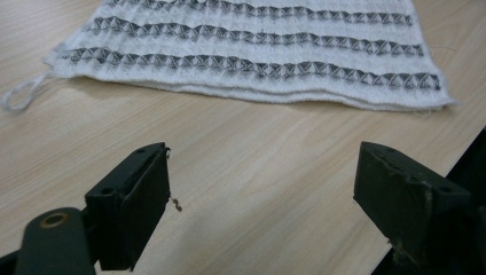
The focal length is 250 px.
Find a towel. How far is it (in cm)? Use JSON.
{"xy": [258, 52], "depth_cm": 18.7}
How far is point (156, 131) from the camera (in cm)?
14.9
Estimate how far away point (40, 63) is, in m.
0.176
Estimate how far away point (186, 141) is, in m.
0.146
